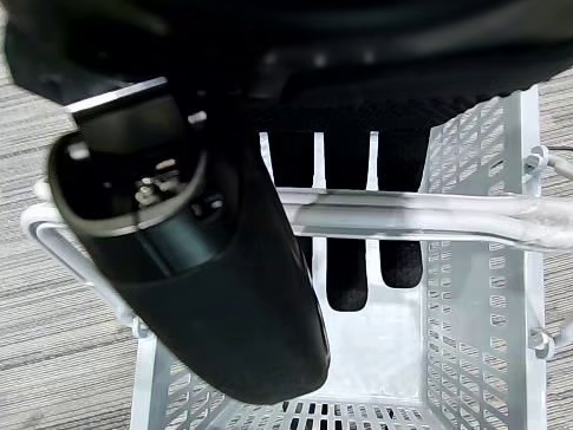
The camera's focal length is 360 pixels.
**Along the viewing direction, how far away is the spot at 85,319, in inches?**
I'd estimate 26 in.

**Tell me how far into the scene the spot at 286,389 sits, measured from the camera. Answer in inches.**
4 in, roughly.

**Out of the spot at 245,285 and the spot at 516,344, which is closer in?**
The closer one is the spot at 245,285.

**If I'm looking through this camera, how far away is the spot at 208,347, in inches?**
It's roughly 3 in from the lens.

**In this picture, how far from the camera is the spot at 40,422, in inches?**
I'd estimate 23 in.

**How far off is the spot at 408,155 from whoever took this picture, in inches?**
About 5 in from the camera.

